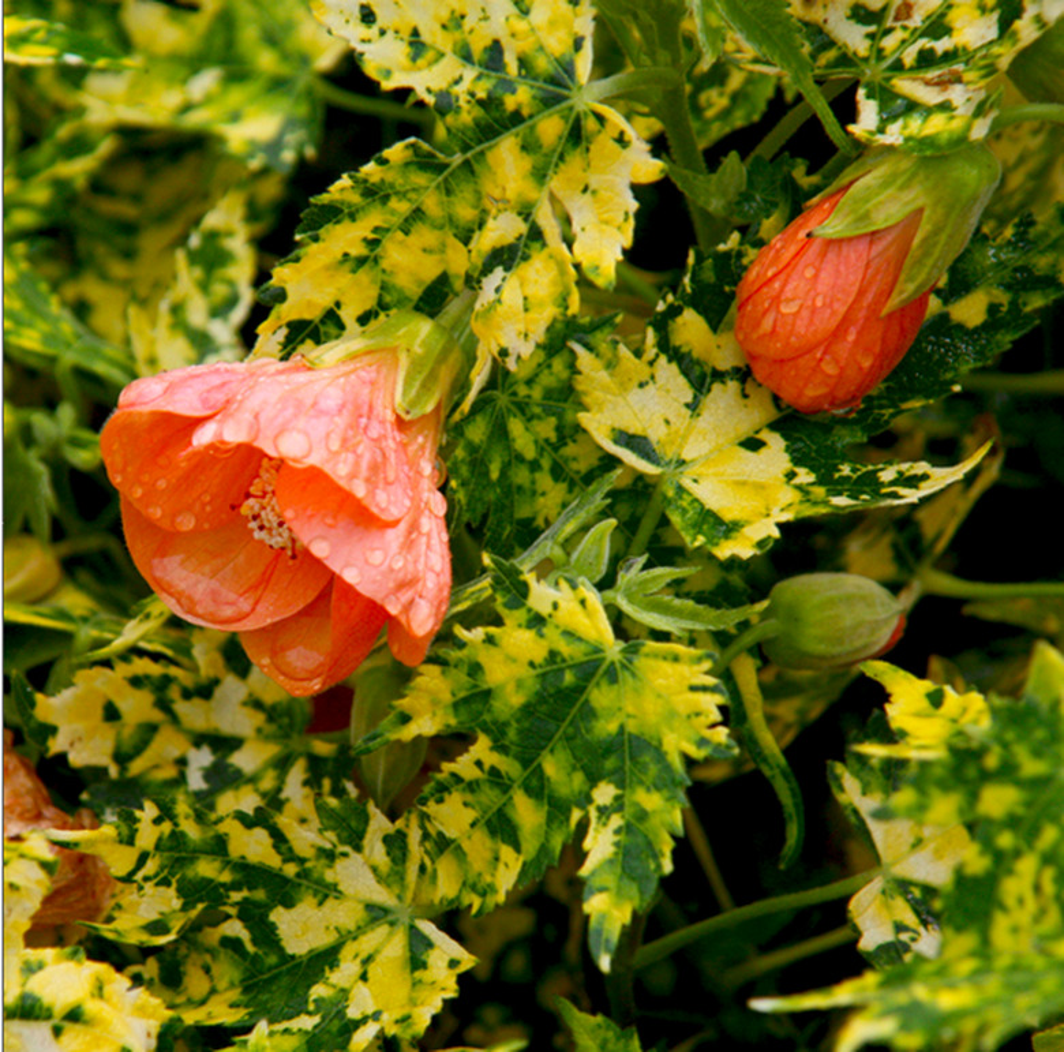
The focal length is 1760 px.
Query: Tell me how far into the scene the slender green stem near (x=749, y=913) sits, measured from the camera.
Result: Depth: 11.5 inches.
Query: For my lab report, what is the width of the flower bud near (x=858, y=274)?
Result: Somewhere near 1.0 inches.
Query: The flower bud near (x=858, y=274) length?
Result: I make the flower bud near (x=858, y=274) about 1.9 inches.
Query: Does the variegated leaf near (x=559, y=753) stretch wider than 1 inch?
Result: yes
